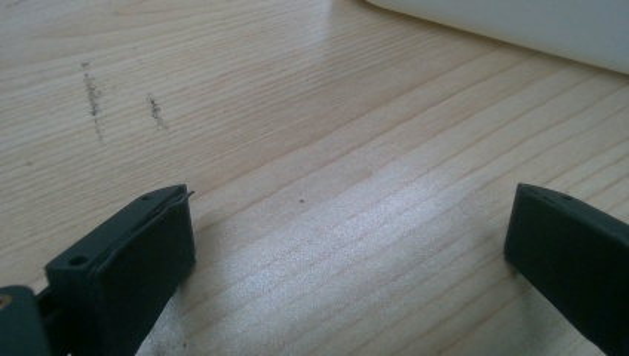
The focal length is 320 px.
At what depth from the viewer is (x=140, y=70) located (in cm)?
13.0

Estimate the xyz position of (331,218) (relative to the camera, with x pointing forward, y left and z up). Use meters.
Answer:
(0.103, -0.005, -0.013)

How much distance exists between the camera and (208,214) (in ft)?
0.342

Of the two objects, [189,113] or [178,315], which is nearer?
[178,315]

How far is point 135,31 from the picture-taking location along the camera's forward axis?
0.140m

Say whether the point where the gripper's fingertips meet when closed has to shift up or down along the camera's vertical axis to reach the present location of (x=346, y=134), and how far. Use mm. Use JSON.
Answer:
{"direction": "up", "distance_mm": 23}

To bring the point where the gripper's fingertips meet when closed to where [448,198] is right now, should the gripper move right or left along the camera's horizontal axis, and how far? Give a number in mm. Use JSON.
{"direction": "right", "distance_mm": 34}

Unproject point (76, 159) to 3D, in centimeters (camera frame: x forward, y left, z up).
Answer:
(11.3, 8.5, 0.7)

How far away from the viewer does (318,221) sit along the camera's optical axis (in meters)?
0.103

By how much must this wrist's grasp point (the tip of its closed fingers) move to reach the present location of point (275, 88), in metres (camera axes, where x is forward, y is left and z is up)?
(0.013, 0.025, 0.043)

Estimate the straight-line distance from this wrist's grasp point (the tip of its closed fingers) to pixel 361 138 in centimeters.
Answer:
2.3

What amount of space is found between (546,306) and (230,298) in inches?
3.60

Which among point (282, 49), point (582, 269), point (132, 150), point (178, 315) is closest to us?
point (582, 269)

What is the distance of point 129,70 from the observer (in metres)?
0.131

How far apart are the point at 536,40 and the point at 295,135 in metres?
0.112

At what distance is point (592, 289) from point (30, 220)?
0.501 ft

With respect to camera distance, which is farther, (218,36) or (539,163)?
(218,36)

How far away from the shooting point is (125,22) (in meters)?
0.142

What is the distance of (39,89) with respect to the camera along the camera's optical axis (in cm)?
12.6

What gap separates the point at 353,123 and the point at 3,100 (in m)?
0.136

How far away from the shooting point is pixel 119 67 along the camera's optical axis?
0.431 feet

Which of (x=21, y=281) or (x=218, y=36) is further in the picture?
(x=218, y=36)

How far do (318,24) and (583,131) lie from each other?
0.112m

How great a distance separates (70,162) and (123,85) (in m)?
0.036

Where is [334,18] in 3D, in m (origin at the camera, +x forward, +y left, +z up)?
(0.143, -0.009, 0.071)

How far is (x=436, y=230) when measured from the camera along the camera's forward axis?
10.1 centimetres

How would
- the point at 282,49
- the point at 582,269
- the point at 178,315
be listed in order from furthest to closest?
the point at 282,49 > the point at 178,315 > the point at 582,269
